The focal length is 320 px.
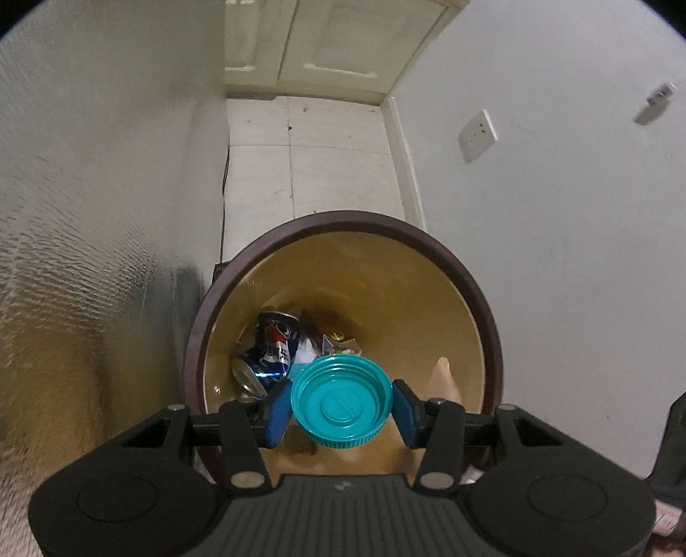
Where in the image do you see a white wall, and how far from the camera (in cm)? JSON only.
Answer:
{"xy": [557, 214], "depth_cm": 41.8}

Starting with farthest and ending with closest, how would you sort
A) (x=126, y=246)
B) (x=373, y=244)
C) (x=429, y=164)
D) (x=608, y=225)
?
1. (x=429, y=164)
2. (x=608, y=225)
3. (x=373, y=244)
4. (x=126, y=246)

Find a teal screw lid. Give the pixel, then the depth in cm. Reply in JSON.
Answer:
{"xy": [341, 402], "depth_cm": 14.2}

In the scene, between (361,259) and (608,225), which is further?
(608,225)

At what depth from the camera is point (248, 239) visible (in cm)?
72.0

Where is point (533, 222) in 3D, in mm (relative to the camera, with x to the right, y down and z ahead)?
(334, -157, 473)

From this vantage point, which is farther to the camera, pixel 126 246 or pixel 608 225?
pixel 608 225

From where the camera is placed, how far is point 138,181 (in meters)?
0.185

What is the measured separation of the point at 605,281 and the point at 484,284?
0.922 feet

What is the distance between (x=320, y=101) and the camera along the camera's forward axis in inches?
33.28

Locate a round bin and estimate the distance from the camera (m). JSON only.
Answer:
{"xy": [343, 223], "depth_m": 0.217}

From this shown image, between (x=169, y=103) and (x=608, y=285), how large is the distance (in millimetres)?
588

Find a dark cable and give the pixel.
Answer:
[224,184]

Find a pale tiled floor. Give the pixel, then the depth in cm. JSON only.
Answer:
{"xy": [309, 163], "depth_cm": 80.0}

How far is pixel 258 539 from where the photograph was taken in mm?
43

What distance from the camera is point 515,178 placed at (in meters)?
0.492

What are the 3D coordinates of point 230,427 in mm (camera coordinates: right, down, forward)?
(-32, 33, 83)

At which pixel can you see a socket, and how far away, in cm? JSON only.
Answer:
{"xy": [478, 136], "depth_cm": 55.4}

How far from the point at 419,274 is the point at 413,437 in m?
0.202

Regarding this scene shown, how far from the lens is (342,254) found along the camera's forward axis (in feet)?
0.922

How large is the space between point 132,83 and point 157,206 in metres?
0.118

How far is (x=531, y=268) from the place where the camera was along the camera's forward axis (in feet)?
1.613

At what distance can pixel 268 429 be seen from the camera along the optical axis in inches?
3.91
